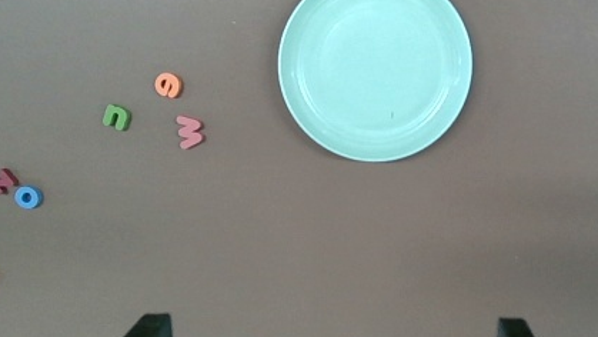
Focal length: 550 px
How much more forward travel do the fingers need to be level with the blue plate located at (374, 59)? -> approx. 17.1 inches
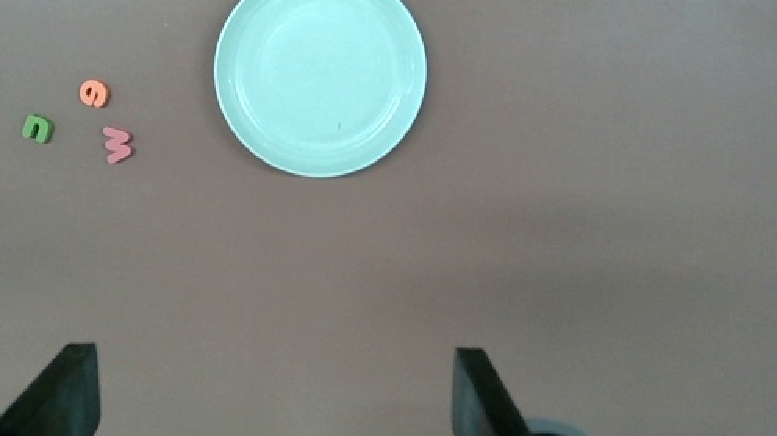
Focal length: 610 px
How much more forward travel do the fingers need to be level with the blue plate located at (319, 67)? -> approx. 17.2 inches
